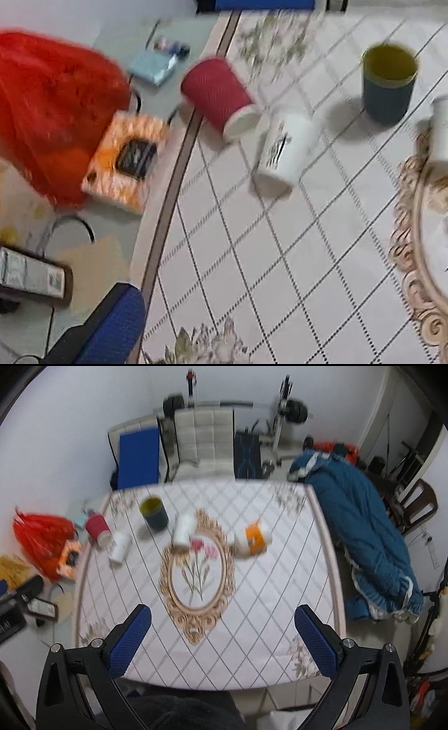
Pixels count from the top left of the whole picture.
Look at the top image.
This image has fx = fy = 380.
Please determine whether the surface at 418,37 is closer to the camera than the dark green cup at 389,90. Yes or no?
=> no
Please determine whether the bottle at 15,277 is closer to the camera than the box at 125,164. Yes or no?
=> yes
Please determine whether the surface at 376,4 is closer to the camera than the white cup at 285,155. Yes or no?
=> no
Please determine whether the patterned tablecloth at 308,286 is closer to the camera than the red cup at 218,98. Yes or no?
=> yes
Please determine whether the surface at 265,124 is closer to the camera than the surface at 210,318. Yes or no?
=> no
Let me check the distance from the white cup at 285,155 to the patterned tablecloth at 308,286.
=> Around 16.3 centimetres, point to point.
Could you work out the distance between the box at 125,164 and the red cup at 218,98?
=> Close to 16.1 centimetres.
